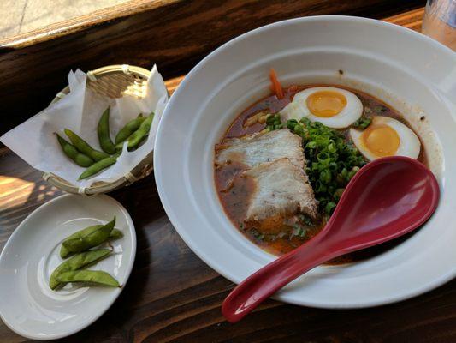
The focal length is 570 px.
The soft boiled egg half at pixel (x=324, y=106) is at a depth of forty-seven centimetres.
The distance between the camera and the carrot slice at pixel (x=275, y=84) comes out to forty-six centimetres.
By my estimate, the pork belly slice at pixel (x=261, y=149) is forty-five centimetres from the camera.
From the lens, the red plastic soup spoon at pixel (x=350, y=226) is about thirty-nine centimetres away.
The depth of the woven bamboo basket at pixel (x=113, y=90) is fifty centimetres.
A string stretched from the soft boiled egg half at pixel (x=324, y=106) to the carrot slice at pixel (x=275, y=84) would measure four centimetres.
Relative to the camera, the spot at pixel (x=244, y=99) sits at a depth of forty-six centimetres.
